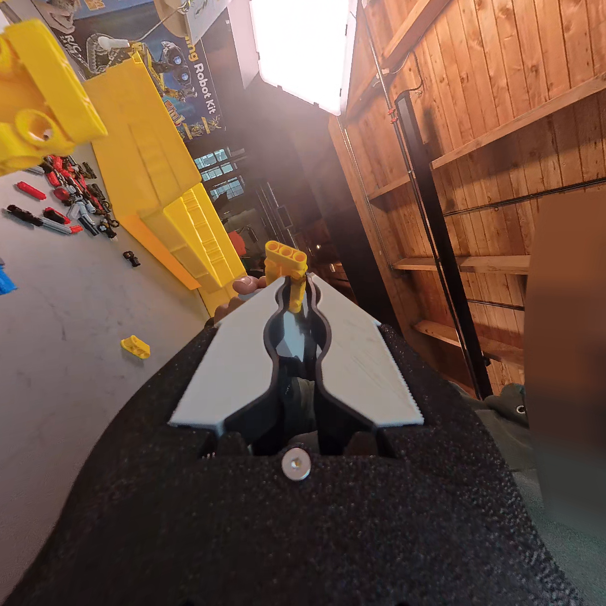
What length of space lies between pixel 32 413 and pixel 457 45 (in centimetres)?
357.2

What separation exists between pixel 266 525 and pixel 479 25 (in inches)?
134.74

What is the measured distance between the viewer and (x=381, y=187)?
411.7cm

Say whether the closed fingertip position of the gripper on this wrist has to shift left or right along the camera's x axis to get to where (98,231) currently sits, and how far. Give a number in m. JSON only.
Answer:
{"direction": "left", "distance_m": 0.170}

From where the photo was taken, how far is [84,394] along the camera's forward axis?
0.418 ft

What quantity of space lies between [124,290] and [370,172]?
4638mm

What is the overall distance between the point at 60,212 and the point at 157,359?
129mm

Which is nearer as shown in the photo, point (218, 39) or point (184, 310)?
point (184, 310)

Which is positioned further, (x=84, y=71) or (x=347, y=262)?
(x=347, y=262)

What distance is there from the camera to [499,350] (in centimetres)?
347.5

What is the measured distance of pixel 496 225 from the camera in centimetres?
276.3

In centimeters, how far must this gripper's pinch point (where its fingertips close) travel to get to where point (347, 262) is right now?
442.3

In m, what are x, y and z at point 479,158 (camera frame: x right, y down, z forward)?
(1.800, -1.469, 2.587)

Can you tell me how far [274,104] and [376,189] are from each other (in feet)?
6.733

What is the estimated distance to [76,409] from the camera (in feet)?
0.389

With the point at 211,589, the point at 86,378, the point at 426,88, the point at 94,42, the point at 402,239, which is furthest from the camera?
the point at 402,239

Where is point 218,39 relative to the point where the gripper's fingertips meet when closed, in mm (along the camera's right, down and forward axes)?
(-178, -539, 382)

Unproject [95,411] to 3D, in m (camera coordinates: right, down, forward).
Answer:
(-0.105, 0.055, 0.128)

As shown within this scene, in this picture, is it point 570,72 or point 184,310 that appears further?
point 570,72

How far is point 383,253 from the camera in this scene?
4432 millimetres

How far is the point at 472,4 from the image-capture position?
207.6 centimetres

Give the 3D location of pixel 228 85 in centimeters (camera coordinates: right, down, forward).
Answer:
(-18.0, -52.5, 61.4)

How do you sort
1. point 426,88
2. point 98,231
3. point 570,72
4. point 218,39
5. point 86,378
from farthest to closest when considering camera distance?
point 426,88, point 570,72, point 218,39, point 98,231, point 86,378

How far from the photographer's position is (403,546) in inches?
1.64

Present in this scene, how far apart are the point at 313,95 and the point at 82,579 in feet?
2.627

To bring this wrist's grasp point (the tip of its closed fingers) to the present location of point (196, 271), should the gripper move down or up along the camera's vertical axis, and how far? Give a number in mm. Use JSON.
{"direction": "up", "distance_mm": 32}

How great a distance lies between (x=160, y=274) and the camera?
0.334 m
